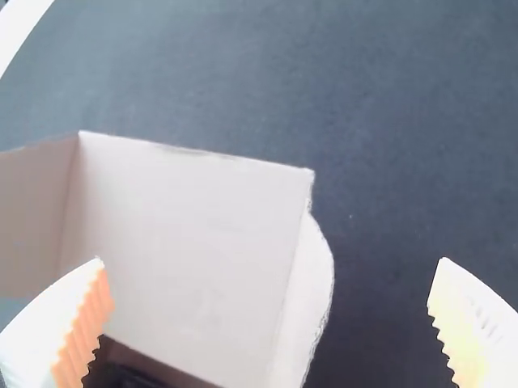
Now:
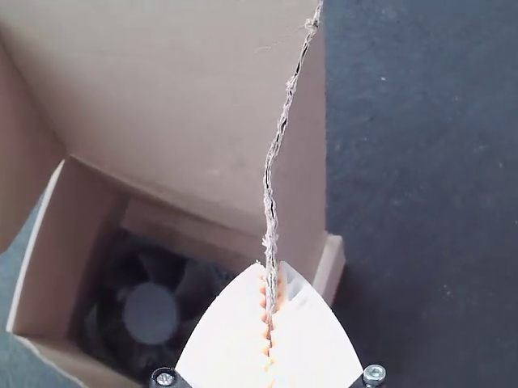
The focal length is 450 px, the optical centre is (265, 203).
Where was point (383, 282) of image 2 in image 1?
out of view
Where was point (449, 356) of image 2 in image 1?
out of view
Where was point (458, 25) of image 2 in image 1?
[433, 142]
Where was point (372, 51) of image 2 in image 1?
[341, 184]
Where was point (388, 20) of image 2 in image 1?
[359, 145]
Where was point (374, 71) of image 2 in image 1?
[341, 208]
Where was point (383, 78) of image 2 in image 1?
[349, 215]
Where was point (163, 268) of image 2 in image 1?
out of view
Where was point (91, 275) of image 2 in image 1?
out of view
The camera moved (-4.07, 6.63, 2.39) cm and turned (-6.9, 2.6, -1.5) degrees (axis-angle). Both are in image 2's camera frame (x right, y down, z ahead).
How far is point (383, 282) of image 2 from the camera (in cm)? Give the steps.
Match in image 1: out of view, so can't triangulate
Estimated depth ≈ 27.9 cm
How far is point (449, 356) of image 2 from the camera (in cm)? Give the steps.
Match in image 1: out of view, so can't triangulate
Estimated depth ≈ 25.3 cm
